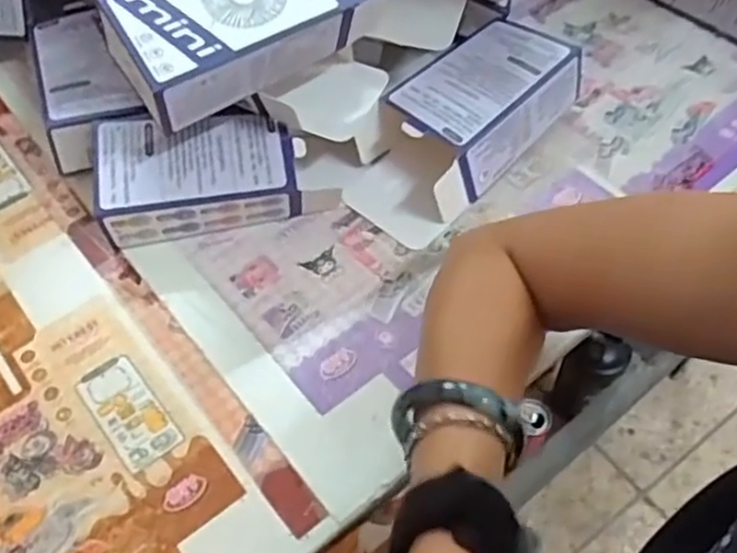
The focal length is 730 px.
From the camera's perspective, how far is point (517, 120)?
20.49 inches

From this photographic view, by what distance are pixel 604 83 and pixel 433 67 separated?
15.1 cm

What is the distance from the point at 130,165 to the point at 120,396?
152 millimetres

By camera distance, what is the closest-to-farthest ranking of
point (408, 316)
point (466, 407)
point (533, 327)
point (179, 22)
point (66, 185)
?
point (466, 407), point (533, 327), point (179, 22), point (408, 316), point (66, 185)

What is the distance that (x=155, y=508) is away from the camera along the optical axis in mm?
397

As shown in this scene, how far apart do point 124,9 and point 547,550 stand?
0.92 m

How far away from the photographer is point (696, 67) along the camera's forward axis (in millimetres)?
602

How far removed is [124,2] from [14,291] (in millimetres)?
202

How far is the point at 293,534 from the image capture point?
1.276 ft

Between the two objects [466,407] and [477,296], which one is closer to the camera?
[466,407]

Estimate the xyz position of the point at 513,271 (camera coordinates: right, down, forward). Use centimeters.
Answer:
(7.5, -0.2, 38.0)

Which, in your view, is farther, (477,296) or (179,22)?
(179,22)

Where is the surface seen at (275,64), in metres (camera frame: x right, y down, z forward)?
(-0.058, -0.131, 0.452)

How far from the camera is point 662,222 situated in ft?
1.11

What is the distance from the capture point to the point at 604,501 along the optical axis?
110.4 centimetres

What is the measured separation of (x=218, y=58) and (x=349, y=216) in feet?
0.48

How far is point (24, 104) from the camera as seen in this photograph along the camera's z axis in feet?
1.91

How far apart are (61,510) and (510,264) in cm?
27.9

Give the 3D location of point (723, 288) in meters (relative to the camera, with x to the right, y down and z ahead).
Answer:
(0.146, 0.005, 0.304)

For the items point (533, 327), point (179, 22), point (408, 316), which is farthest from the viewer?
point (408, 316)

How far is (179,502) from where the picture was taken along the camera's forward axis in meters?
0.40

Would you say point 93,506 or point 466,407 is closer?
point 466,407

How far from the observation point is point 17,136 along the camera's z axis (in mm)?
563
